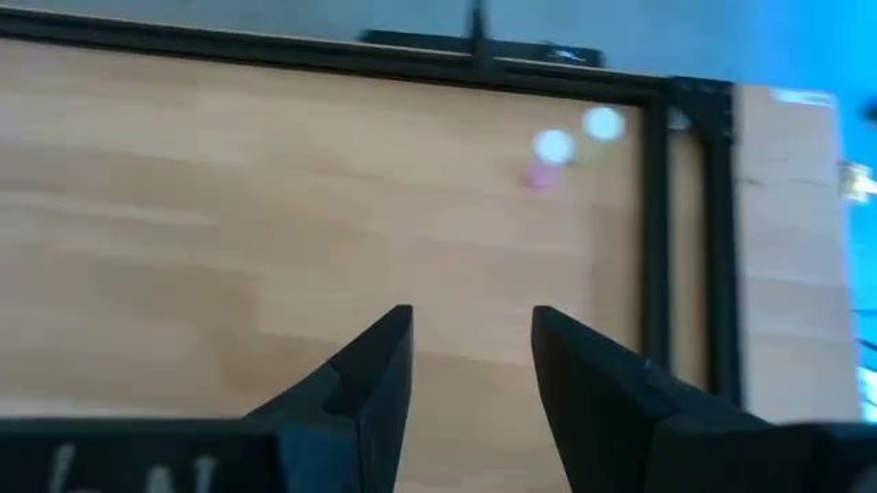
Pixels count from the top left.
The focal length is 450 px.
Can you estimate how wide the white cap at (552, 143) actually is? Approx. 0.031 meters.
